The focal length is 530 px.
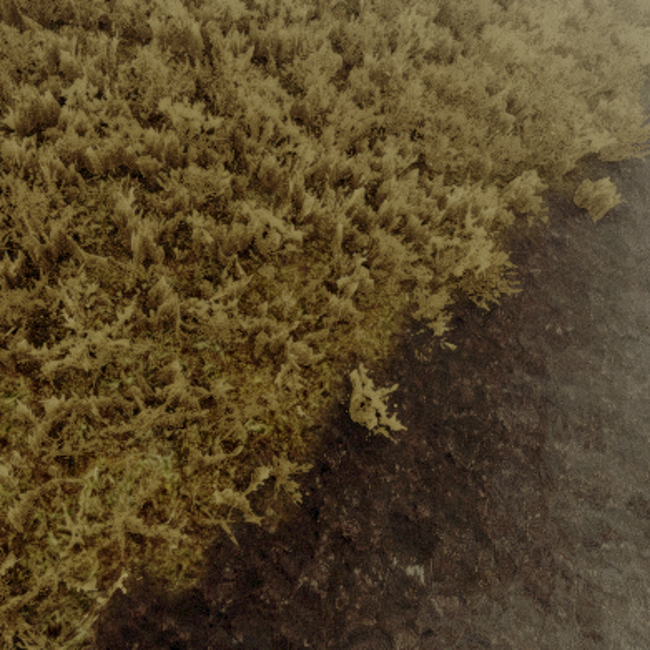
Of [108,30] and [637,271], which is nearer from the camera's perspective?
[108,30]

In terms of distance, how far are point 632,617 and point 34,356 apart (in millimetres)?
4923

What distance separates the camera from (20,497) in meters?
3.12

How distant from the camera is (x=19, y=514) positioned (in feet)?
10.6

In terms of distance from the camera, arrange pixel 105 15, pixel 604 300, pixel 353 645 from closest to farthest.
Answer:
pixel 353 645, pixel 105 15, pixel 604 300

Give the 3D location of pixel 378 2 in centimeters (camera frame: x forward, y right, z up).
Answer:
(628, 66, 401)

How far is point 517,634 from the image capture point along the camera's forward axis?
4036 millimetres

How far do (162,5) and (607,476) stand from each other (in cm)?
609

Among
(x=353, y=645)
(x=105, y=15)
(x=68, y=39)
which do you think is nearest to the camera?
(x=353, y=645)

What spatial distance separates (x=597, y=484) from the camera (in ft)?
15.7

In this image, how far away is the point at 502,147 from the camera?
19.8 ft

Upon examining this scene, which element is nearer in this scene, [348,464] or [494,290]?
[348,464]

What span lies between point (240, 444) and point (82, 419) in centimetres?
108

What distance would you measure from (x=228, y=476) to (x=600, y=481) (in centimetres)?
328

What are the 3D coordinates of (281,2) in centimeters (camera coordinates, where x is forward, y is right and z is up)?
(546, -47, 348)

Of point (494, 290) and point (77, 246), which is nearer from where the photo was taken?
point (77, 246)

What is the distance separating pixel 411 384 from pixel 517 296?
167 cm

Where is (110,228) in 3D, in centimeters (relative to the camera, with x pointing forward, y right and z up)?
(431, -175, 80)

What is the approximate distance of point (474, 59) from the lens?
21.0 feet

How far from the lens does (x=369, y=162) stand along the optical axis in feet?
17.4

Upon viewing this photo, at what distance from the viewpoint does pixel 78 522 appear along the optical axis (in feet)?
10.5

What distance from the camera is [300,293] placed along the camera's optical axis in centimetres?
460

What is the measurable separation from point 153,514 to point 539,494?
3.07m
